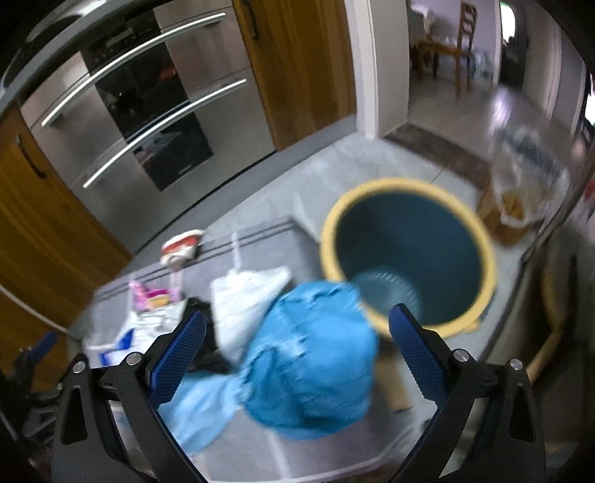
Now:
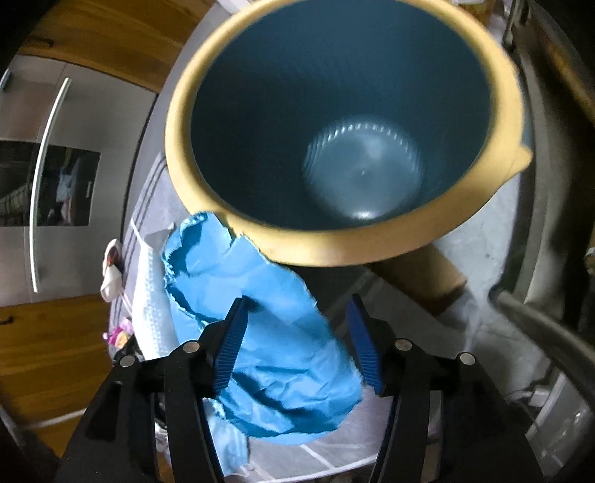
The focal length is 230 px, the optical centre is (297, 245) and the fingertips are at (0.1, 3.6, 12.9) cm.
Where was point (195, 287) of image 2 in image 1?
[313, 315]
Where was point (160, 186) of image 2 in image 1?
[282, 236]
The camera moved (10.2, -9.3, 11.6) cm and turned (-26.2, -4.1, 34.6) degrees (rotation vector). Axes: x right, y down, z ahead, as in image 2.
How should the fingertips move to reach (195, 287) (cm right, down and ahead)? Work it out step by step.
In image 1: (313, 315)
Lens distortion: too large to triangulate
Estimated depth ~ 13.4 cm
Right of the camera ~ -6.5 cm
Down from the camera ~ 2.7 cm
Offset = (right, down, depth) - fingertips = (-6.5, 2.7, 13.4) - (0.1, 3.6, 12.9) = (-6.6, -0.9, 0.5) cm
If I closed now, would that point be between the fingertips? no
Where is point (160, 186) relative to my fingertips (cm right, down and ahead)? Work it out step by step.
In image 1: (282, 236)
Lens distortion: too large to triangulate
Estimated depth ~ 22.3 cm
Right of the camera ~ -15.8 cm
Down from the camera ~ -6.8 cm
Offset = (right, down, depth) - fingertips = (-15.8, -6.8, 22.3) - (0.1, 3.6, 12.9) = (-15.9, -10.4, 9.4) cm
If I closed now, would that point be between the fingertips? no
